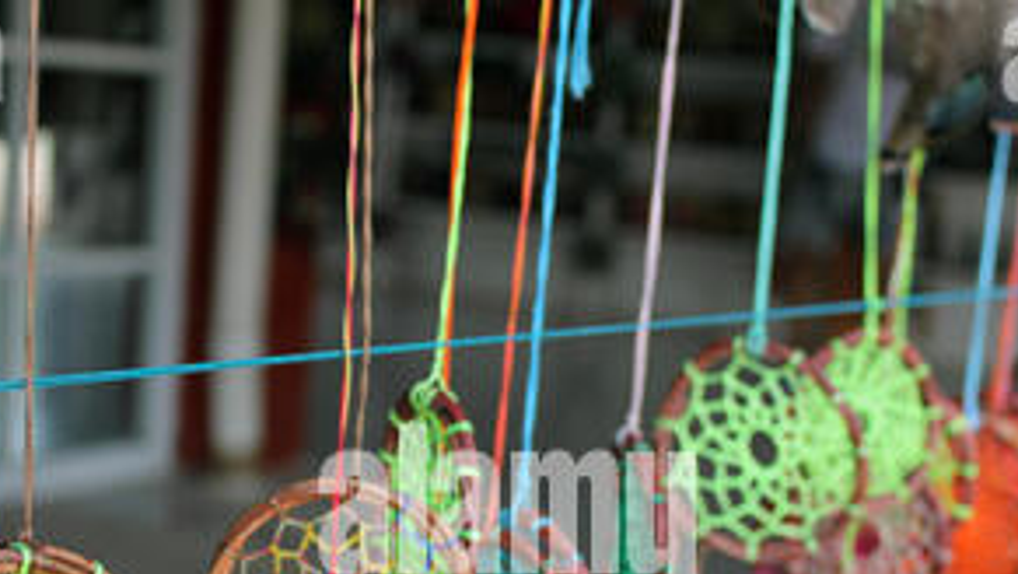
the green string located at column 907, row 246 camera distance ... 99.7 cm
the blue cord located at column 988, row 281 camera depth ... 108.0 cm
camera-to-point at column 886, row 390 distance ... 93.0 cm
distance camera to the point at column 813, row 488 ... 91.6 cm
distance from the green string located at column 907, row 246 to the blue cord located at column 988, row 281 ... 9.3 cm
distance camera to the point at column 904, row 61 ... 93.3 cm
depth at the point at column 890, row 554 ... 95.1 cm
